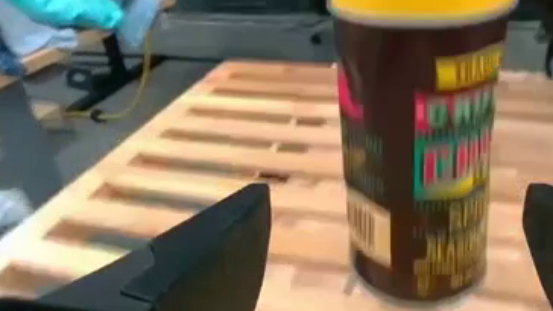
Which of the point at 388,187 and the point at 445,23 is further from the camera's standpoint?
the point at 388,187

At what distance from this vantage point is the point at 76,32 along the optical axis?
3.713 feet

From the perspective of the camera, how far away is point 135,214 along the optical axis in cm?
22.1

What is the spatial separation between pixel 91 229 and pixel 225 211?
0.477ft

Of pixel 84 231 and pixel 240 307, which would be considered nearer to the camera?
pixel 240 307

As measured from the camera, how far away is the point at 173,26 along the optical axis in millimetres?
4079

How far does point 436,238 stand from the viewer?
5.28 inches

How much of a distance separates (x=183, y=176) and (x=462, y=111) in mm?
152

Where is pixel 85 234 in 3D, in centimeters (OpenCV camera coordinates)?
(-7.7, 3.2, 21.6)

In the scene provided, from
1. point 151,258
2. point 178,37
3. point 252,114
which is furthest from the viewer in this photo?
point 178,37

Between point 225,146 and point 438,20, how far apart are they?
16.0 cm

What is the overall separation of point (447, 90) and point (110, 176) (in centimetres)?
18.1

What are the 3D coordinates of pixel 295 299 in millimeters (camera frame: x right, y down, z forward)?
(7, 45, 160)

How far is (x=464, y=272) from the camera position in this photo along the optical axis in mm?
142

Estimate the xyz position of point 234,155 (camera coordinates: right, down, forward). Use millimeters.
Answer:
(-19, 0, 241)

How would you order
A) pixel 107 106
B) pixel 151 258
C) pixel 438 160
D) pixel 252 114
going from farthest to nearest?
pixel 107 106 → pixel 252 114 → pixel 438 160 → pixel 151 258

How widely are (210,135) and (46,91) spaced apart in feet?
11.77

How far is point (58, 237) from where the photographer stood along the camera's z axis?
219 mm

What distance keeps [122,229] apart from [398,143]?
0.444 ft

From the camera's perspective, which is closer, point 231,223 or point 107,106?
point 231,223

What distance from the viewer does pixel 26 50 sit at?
103.6cm

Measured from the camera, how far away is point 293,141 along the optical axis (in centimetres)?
24.1

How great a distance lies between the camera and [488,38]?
107mm
